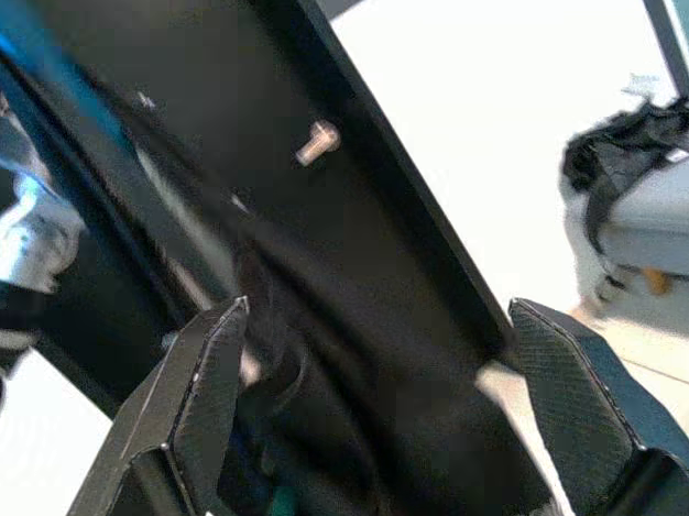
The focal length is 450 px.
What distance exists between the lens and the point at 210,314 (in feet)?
0.346

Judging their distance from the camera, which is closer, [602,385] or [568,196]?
[602,385]

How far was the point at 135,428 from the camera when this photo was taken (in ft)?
0.243

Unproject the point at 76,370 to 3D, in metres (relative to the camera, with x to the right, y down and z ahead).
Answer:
(-0.497, 0.208, 0.825)

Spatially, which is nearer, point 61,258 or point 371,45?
point 61,258

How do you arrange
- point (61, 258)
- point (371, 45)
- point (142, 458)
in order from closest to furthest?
point (142, 458) < point (61, 258) < point (371, 45)

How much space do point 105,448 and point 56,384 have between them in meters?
0.918

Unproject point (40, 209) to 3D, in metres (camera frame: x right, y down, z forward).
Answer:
(-0.264, -0.042, 0.383)

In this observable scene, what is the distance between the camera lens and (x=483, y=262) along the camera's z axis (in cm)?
109.4

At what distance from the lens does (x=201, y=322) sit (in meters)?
0.098

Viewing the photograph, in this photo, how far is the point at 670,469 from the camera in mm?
67

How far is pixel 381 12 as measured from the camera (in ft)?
3.103

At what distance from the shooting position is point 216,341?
0.292 ft

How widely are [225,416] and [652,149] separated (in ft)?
3.795

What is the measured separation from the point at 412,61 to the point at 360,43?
124mm

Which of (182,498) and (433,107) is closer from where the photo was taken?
(182,498)

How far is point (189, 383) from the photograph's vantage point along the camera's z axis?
3.15 inches

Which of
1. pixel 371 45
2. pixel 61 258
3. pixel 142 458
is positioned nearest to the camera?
pixel 142 458

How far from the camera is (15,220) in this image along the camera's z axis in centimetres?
37.9

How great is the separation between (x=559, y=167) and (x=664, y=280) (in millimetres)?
377

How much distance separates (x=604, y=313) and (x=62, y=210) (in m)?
1.238

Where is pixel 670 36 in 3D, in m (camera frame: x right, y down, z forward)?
(0.846, -0.573, 1.151)

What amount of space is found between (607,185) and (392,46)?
565mm
